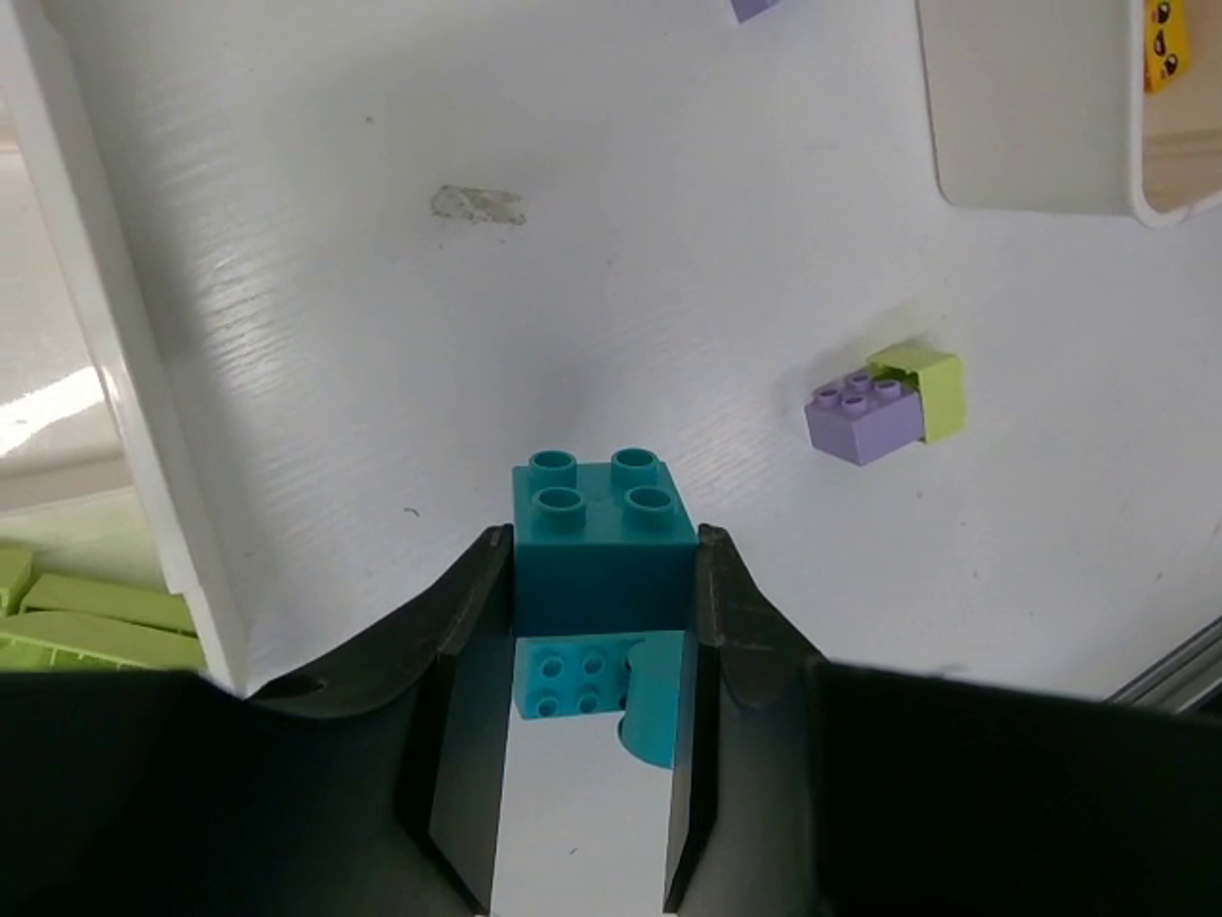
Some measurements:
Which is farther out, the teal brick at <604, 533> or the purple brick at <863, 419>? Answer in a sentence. Out of the teal brick at <604, 533> and the purple brick at <863, 419>, the one further from the camera is the purple brick.
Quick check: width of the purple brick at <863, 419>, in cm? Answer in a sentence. The purple brick at <863, 419> has a width of 4.3 cm.
